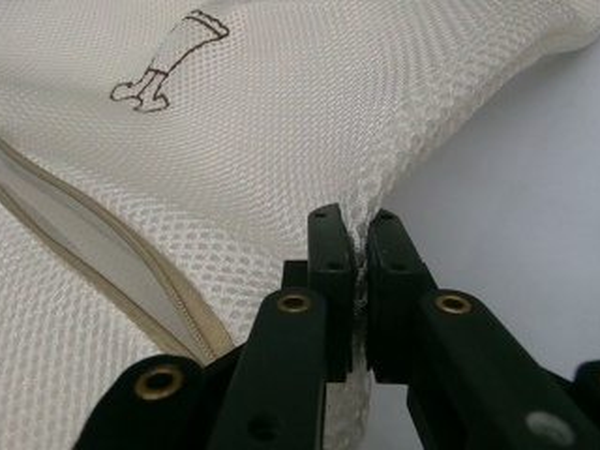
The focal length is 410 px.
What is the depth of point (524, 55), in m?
0.13
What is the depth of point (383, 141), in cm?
10.8
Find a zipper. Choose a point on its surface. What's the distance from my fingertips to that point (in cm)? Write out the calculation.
Where the fingertips would meet: at (346, 248), depth ≈ 11.2 cm
Zipper: at (90, 239), depth ≈ 13.7 cm
Forward = object depth - fingertip depth = 13.7 - 11.2 = 2.5 cm
Right of the fingertips ≈ -8.4 cm
Down from the fingertips ≈ -0.2 cm
Distance = √(forward² + right² + down²) = √(2.5² + (-8.4)² + (-0.2)²) = 8.8 cm
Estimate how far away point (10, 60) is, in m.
0.25
